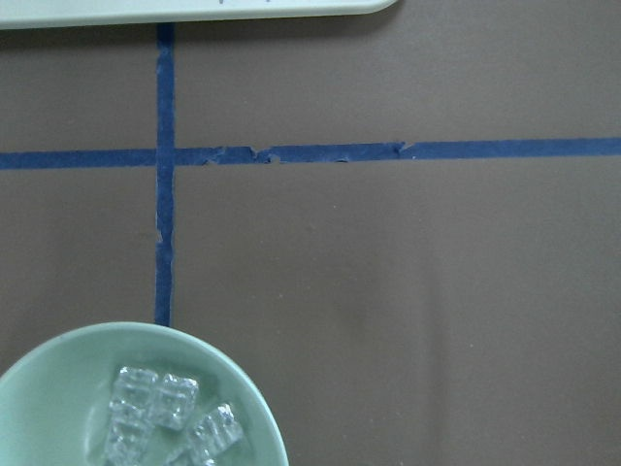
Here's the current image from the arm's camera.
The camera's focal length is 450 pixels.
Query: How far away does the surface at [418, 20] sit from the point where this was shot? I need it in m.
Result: 0.256
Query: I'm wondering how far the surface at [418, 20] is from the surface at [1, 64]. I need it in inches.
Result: 9.5
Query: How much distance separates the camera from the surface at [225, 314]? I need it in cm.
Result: 24.2
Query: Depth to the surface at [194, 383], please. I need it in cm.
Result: 22.4
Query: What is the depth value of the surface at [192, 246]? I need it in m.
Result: 0.246
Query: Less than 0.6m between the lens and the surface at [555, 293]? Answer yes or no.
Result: Yes
